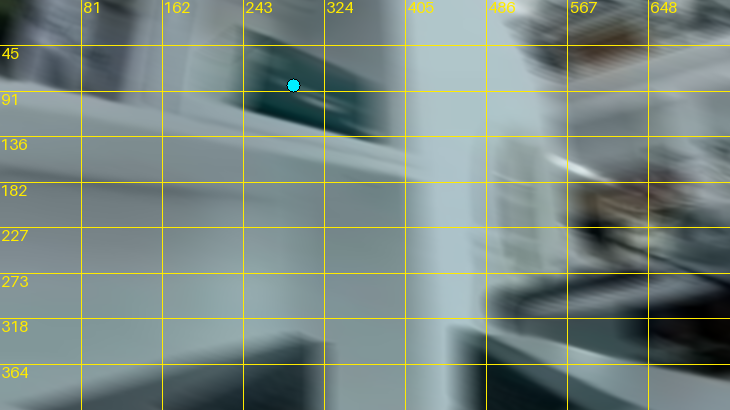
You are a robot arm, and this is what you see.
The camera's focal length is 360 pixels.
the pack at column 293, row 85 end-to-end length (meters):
0.173
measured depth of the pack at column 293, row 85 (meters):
0.318
